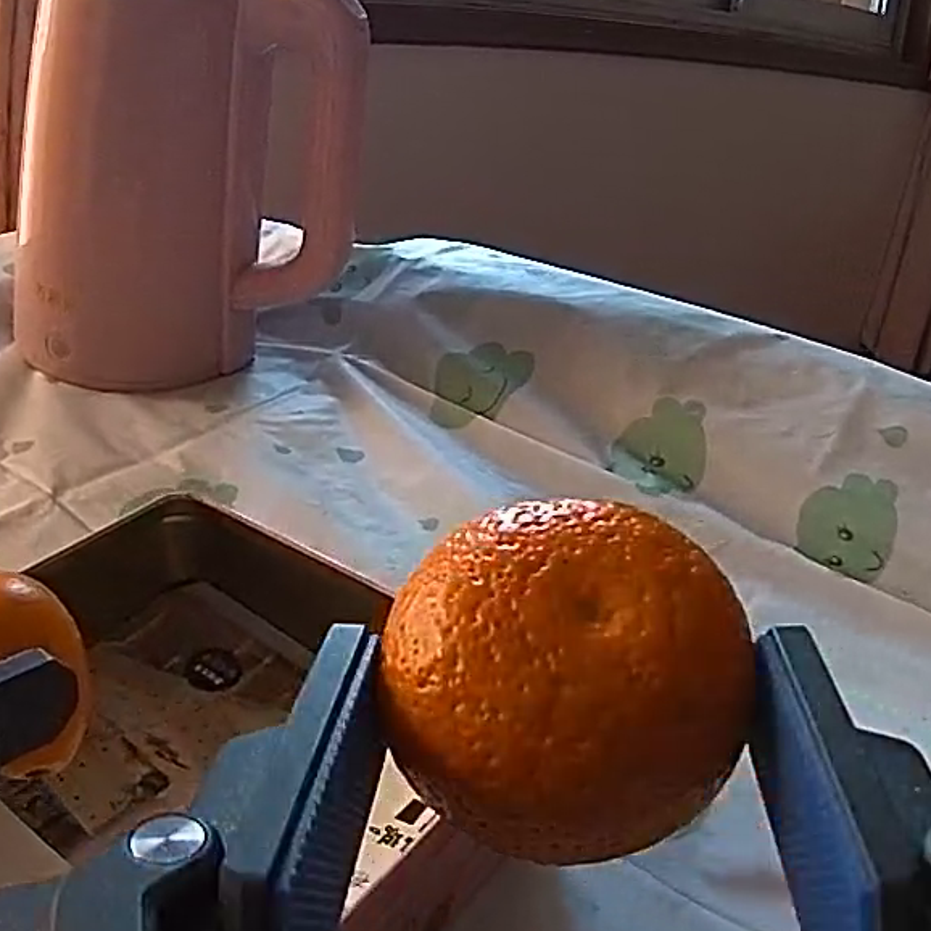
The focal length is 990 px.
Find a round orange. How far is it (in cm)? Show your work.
Location: (562, 653)
Endpoints: (377, 681), (754, 681)
Apparent size = 754 - 377 = 377 px
Real size ≈ 4.3 cm
Distance from the camera = focal length · real size / apparent size = 990 · 4.3 / 377 = 11.3 cm
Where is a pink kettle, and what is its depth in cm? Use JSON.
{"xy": [150, 253], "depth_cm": 44.6}
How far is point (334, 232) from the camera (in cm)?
46.5
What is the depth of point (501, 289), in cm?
50.8
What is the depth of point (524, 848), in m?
0.104
